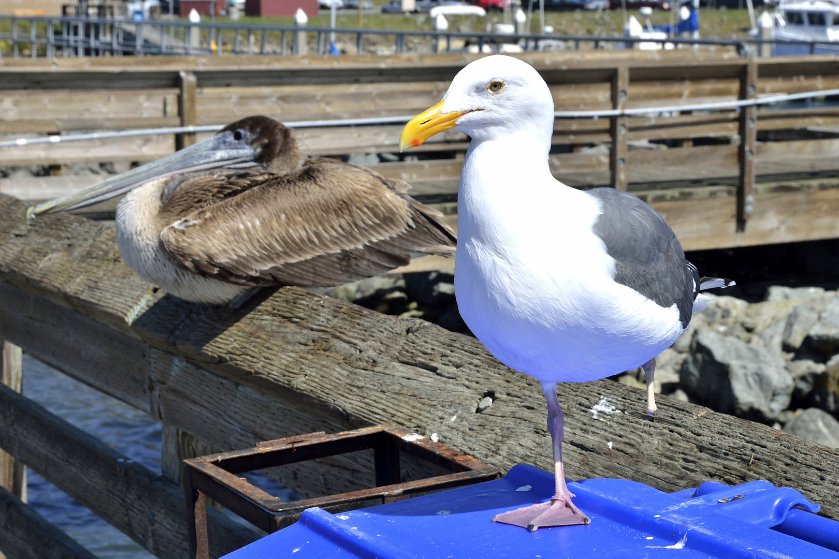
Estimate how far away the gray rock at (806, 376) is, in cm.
691.4
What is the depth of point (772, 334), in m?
7.61
